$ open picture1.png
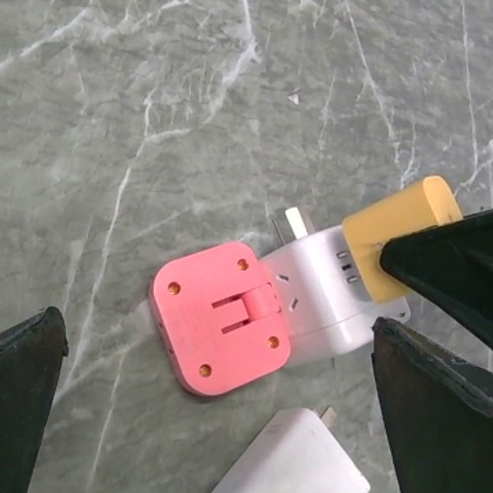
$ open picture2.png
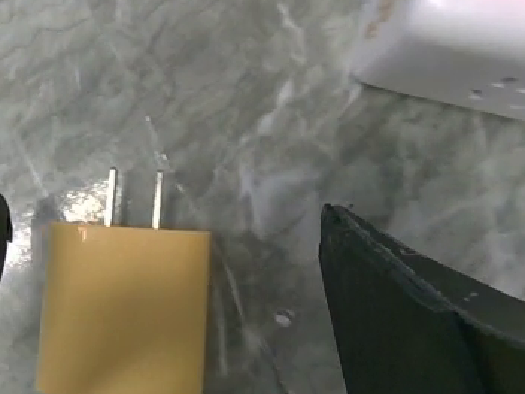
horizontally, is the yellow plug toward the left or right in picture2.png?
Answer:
left
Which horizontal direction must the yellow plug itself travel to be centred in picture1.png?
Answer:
left
